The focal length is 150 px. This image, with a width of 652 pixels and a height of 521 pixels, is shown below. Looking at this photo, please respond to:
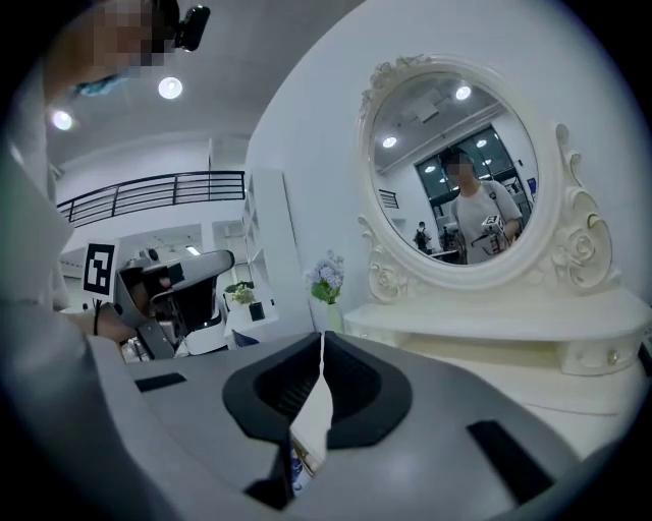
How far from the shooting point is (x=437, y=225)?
0.366m

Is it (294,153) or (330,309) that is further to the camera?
(294,153)

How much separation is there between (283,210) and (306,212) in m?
0.292

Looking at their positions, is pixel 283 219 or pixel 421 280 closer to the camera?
pixel 421 280

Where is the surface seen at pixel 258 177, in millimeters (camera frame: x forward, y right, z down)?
(1071, -530, -630)

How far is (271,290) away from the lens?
1011 mm

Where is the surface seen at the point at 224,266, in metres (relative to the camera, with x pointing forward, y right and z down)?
(0.158, -0.116, 0.009)

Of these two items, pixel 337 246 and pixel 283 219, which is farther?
pixel 283 219

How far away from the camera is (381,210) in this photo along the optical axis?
0.493 metres

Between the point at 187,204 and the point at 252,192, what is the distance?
2.551 m

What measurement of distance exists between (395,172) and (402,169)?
2.6 centimetres

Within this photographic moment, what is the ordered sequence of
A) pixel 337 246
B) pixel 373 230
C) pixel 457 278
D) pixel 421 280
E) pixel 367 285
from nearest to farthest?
pixel 457 278
pixel 421 280
pixel 373 230
pixel 367 285
pixel 337 246

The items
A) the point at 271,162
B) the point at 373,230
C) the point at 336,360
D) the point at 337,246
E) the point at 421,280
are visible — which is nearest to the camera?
the point at 336,360

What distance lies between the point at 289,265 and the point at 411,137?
3.266 ft

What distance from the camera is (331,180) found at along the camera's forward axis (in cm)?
69.0

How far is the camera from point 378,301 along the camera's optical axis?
0.535m

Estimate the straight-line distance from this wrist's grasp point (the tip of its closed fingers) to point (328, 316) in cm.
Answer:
50.5

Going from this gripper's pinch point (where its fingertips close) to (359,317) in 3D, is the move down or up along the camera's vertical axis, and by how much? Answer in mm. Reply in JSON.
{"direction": "down", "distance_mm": 135}

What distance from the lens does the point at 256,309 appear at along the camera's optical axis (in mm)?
1086

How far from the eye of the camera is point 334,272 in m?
0.503

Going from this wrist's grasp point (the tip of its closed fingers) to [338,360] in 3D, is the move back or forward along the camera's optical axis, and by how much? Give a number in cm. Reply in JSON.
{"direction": "back", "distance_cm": 2.4}

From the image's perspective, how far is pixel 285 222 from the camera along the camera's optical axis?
3.730 feet

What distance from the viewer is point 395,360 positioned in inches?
2.57

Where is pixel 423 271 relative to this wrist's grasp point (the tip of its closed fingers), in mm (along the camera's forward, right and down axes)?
(285, 278, -17)

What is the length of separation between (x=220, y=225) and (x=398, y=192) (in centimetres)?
352.1

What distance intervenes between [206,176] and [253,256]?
2940 millimetres

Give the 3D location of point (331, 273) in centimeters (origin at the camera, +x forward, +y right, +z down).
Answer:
(49.9, 1.7, 4.9)
